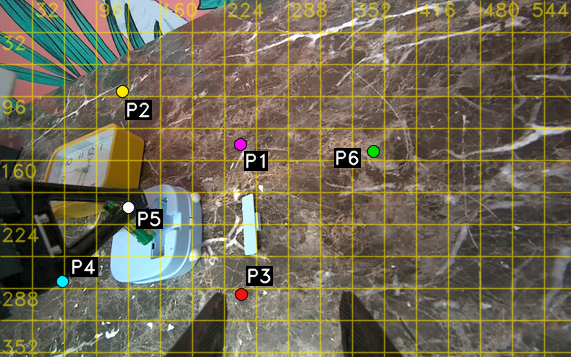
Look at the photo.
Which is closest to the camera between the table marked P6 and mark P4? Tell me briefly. Mark P4 is closer.
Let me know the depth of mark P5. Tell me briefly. Around 17.9 cm.
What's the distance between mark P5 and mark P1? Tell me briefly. Close to 12.9 cm.
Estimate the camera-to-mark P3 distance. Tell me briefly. Maybe 20.1 cm.
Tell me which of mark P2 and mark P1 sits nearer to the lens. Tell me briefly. Mark P1 is closer to the camera.
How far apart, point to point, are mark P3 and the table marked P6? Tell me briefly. Roughly 18.1 cm in a straight line.
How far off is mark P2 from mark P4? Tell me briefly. Looks like 37.2 cm.
